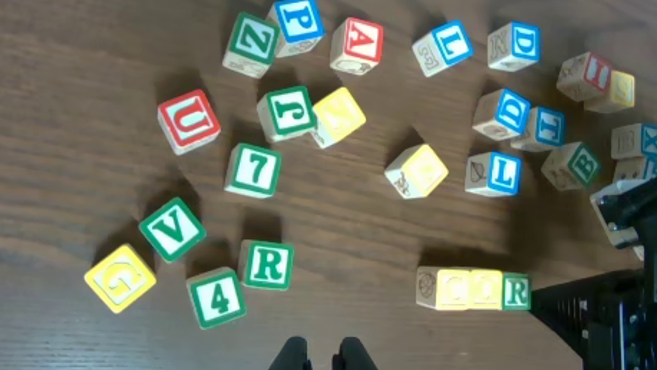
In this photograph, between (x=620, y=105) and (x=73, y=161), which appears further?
(x=620, y=105)

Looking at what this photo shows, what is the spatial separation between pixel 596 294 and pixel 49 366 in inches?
13.94

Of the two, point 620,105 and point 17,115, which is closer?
point 17,115

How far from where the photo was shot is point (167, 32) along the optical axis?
12.74 inches

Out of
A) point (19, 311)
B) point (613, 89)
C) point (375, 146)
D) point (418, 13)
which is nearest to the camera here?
point (19, 311)

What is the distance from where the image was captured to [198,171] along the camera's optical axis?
1.057 feet

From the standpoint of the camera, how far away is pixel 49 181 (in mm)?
289

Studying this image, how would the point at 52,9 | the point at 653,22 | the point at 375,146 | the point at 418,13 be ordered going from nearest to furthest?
the point at 52,9
the point at 375,146
the point at 418,13
the point at 653,22

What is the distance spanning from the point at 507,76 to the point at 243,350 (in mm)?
325

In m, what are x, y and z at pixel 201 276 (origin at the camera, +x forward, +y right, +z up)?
(0.297, -0.082, -0.059)

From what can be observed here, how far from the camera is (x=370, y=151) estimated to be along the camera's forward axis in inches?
14.60

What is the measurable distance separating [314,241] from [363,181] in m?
0.062

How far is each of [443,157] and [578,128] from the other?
158 millimetres

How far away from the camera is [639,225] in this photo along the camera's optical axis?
29.4 cm

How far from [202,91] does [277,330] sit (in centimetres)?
17.9

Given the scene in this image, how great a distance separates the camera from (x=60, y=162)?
292 mm

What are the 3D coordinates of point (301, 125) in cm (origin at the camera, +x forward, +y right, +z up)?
(32.0, -1.8, 4.0)

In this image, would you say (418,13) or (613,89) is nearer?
(418,13)

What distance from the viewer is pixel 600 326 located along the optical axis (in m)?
0.288

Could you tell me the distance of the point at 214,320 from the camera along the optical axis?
0.288m

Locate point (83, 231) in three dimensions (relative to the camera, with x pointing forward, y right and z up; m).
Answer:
(0.293, -0.157, -0.030)

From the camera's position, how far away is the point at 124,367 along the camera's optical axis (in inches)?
11.57

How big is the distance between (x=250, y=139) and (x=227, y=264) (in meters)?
0.090
